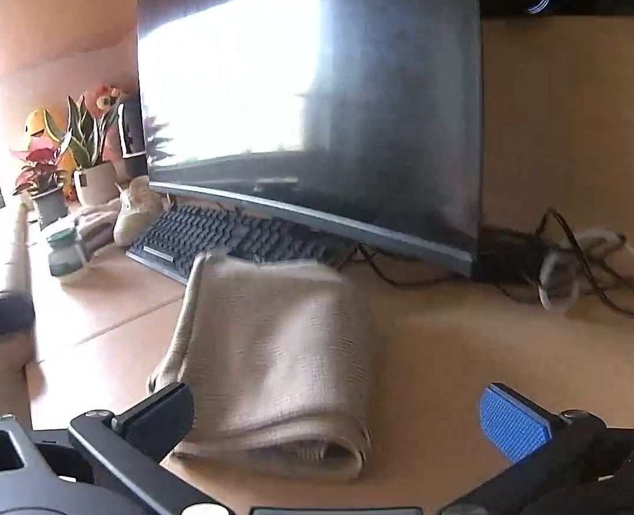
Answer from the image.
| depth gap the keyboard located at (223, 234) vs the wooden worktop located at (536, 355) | 25.7 cm |
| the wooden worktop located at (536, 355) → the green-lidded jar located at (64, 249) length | 70.9 cm |
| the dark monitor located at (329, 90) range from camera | 39.5 cm |
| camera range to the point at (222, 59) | 52.5 cm |
